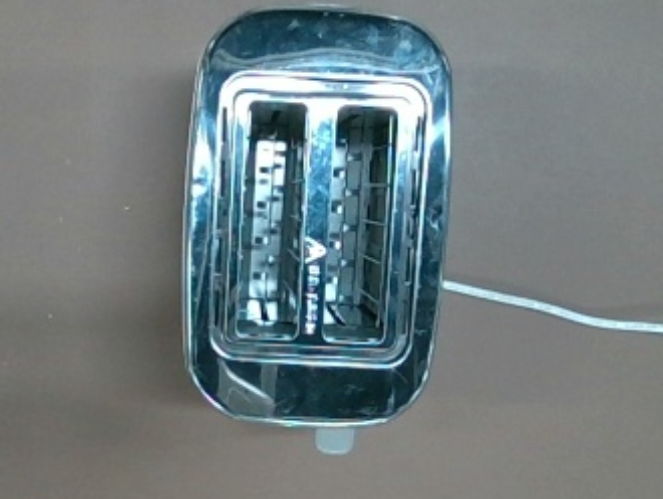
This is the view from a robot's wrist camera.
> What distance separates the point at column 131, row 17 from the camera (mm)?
613 mm
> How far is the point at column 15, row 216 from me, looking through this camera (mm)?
613 mm
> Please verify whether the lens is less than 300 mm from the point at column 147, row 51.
No
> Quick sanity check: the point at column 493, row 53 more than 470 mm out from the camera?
Yes
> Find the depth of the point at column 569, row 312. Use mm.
670 mm
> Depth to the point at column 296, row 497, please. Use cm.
65.8 cm
